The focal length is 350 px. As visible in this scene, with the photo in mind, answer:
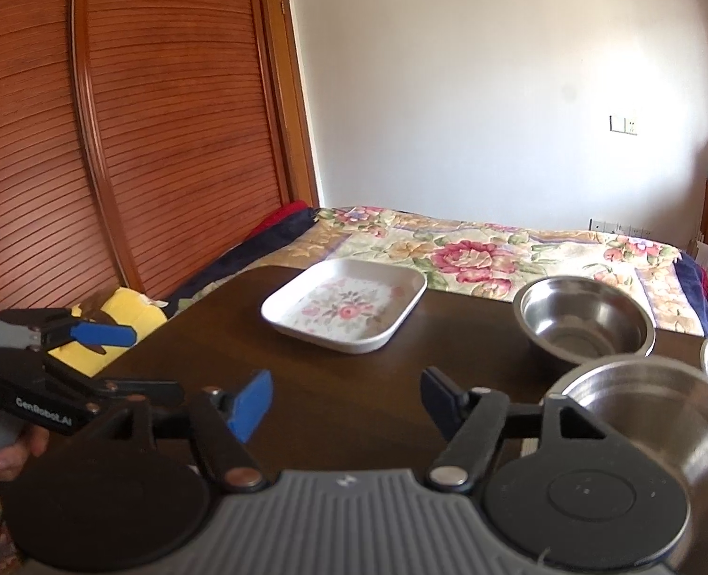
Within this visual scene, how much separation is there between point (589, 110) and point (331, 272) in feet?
5.973

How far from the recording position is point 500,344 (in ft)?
0.939

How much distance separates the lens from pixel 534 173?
66.31 inches

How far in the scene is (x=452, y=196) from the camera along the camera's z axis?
6.526 feet

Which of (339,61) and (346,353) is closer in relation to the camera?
(346,353)

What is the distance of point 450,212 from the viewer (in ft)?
6.701

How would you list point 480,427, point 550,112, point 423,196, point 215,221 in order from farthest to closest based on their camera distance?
point 423,196
point 550,112
point 215,221
point 480,427

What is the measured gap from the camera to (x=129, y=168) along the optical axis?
73.1 centimetres

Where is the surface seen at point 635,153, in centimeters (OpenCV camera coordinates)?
(150.8, -72.9, 131.1)

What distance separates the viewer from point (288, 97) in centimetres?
195.6

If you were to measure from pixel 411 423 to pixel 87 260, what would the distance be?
2.837ft

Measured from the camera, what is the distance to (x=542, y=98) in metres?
1.463

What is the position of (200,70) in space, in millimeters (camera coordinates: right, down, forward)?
(-467, -666, 845)

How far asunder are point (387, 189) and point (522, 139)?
35.88 inches

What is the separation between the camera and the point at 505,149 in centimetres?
170.2

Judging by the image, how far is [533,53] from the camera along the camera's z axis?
1.355 m

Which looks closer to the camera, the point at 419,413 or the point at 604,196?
the point at 419,413

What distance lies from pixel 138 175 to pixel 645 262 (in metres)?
1.539

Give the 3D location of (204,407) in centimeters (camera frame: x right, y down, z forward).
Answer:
(-3.9, 3.1, 8.0)

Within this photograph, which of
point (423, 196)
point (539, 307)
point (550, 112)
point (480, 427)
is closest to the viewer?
point (480, 427)

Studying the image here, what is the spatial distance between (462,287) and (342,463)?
755 millimetres

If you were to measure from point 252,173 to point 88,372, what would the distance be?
854 millimetres

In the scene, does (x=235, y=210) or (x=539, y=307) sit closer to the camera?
(x=539, y=307)
